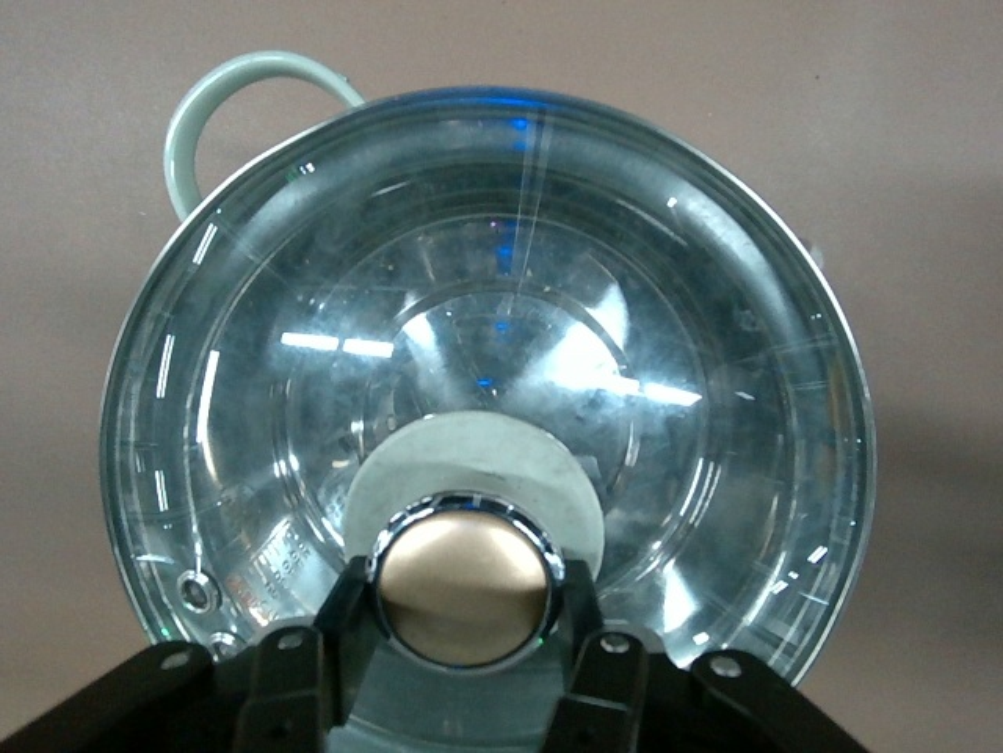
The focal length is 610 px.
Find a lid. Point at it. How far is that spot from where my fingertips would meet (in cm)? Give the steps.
Where the fingertips would meet: pixel (468, 613), depth: about 16.4 cm
Lid: pixel (527, 258), depth: about 19.9 cm
Ahead = object depth - fingertip depth = 19.9 - 16.4 = 3.5 cm
Right of the fingertips: about 1.7 cm
Down from the fingertips: about -10.3 cm
Distance = sqrt(ahead^2 + right^2 + down^2) = sqrt(3.5^2 + 1.7^2 + (-10.3)^2) = 11.0 cm
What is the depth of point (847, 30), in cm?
28.9
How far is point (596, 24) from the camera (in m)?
0.291
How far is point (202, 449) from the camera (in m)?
0.201
